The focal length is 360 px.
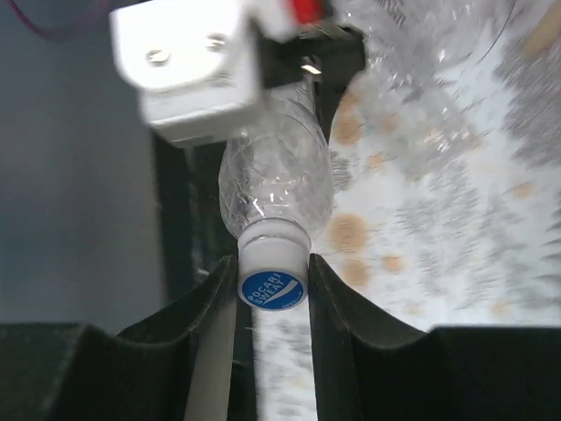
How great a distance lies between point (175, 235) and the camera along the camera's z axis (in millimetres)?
440

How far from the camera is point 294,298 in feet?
0.47

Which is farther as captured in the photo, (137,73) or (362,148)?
(362,148)

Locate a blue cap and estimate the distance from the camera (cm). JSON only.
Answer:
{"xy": [271, 290], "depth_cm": 14.4}

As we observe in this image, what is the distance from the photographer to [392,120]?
35.6 centimetres

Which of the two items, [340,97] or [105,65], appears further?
[105,65]

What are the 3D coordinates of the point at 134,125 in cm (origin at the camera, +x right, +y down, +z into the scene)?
(-18.6, -10.8, 45.7)

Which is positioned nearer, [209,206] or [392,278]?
[392,278]

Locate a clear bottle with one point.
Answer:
[275,181]

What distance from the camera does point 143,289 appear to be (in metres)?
0.46

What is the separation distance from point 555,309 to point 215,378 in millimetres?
356

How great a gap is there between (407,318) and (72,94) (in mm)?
511

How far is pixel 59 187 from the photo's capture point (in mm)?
502

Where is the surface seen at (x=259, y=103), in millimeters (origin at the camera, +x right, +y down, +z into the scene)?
(-7, -35, 118)

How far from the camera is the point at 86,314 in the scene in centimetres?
49.2

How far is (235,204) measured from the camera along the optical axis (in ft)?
0.58

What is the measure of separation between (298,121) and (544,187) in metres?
0.25

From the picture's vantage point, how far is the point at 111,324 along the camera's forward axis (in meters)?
0.48

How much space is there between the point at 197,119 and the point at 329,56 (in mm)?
76
